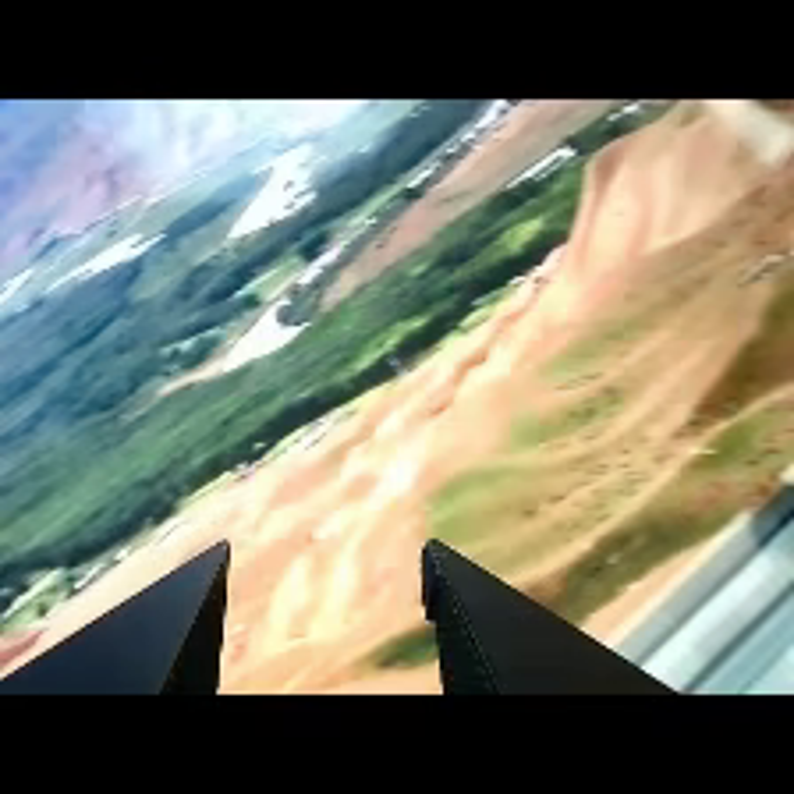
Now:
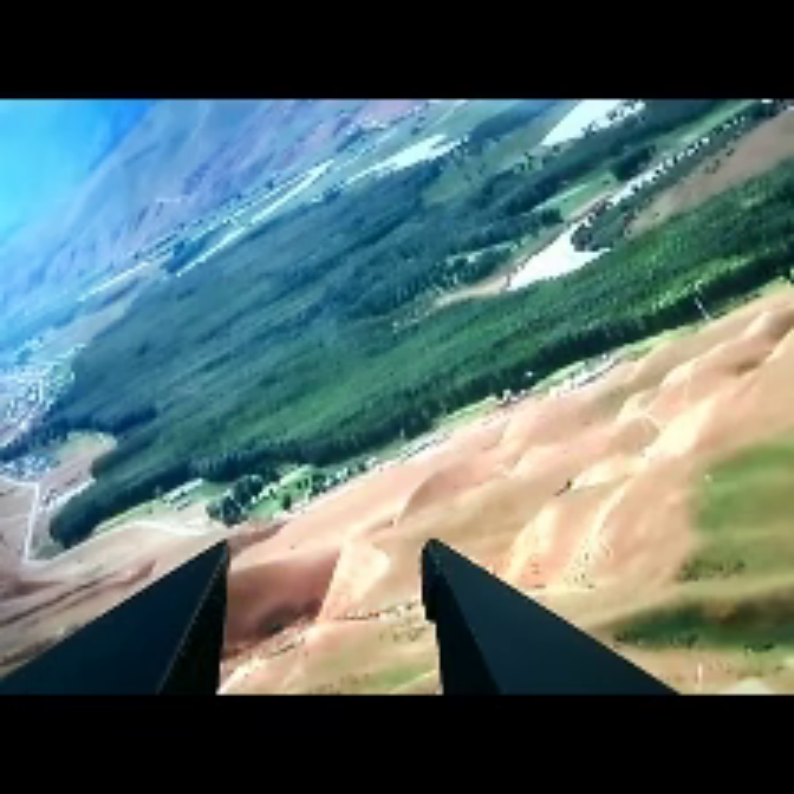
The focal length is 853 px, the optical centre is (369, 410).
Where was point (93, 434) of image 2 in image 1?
out of view
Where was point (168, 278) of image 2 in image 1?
out of view
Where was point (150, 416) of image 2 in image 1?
out of view
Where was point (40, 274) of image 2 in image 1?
out of view
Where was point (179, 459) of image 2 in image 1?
out of view
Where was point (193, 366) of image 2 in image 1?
out of view
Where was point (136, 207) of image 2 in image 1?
out of view
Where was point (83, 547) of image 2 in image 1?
out of view
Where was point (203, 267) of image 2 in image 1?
out of view
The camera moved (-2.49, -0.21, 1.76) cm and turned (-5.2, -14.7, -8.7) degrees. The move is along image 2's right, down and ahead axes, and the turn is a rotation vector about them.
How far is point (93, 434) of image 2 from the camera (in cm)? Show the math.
Same point in image 1: out of view, so can't triangulate
Depth ~ 58.0 cm
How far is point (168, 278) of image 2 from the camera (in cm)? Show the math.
Same point in image 1: out of view, so can't triangulate
Depth ~ 57.8 cm
